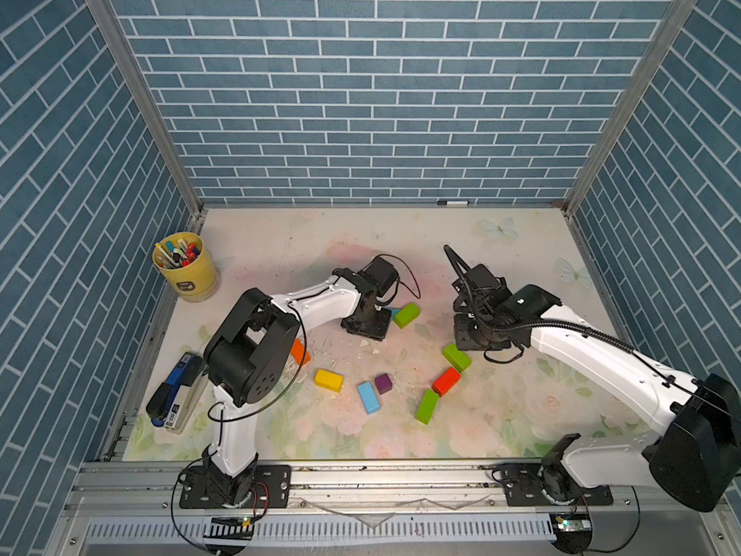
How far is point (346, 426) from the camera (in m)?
0.83
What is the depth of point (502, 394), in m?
0.87
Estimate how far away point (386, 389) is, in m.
0.87
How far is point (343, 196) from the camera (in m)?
1.25
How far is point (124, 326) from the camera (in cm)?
91.8
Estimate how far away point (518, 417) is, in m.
0.84
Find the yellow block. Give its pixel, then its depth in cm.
(332, 381), 87.1 cm
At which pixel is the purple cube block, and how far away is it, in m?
(384, 384), 0.863 m
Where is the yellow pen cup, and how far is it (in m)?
(181, 257), 0.977 m
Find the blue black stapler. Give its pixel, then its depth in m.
(171, 405), 0.813 m
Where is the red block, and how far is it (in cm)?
(442, 386), 85.7 cm
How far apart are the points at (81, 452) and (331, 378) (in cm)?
50.8
